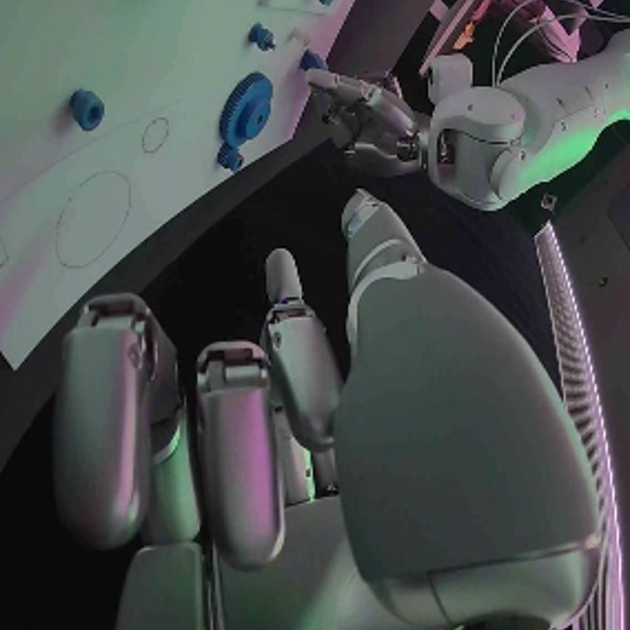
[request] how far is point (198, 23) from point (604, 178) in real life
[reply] about 293.8 cm
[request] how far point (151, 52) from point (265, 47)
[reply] about 10.0 cm
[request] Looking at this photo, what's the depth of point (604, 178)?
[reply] about 160.8 cm
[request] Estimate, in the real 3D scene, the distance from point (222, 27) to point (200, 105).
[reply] about 5.3 cm
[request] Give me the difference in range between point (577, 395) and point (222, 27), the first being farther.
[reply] about 107.1 cm
